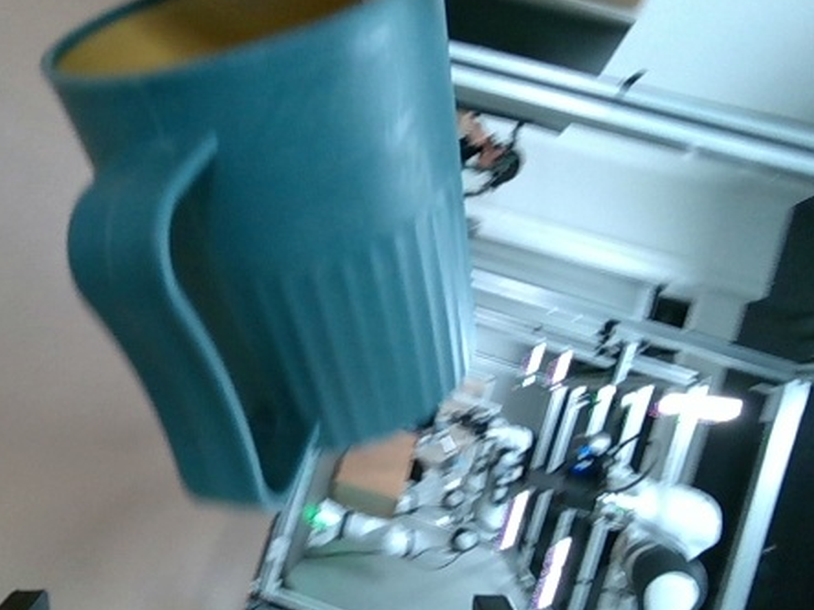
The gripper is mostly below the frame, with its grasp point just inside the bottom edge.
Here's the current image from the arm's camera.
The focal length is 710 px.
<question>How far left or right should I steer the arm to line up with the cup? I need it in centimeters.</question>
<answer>0.4 to the right</answer>
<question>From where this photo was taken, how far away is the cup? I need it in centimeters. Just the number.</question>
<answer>12.3</answer>
